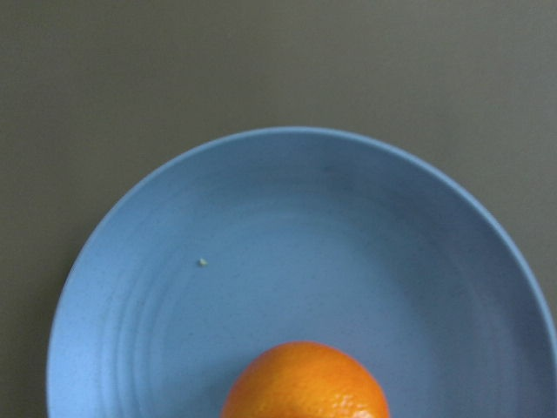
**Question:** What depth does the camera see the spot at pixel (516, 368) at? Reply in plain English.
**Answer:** Its depth is about 6.7 inches.

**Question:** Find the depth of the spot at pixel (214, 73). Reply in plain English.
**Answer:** Its depth is about 8.7 inches.

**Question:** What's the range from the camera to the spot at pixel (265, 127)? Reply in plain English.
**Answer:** Maybe 8.4 inches.

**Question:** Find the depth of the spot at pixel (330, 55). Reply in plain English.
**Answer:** 8.3 inches.

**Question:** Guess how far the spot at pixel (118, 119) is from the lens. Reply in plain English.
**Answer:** Approximately 8.9 inches.

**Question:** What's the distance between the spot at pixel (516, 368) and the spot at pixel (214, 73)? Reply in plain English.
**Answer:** About 8.0 inches apart.

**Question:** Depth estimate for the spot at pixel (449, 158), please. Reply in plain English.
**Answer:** About 7.8 inches from the camera.

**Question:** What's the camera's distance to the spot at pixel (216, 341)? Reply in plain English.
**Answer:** The camera is 8.1 inches from the spot at pixel (216, 341).

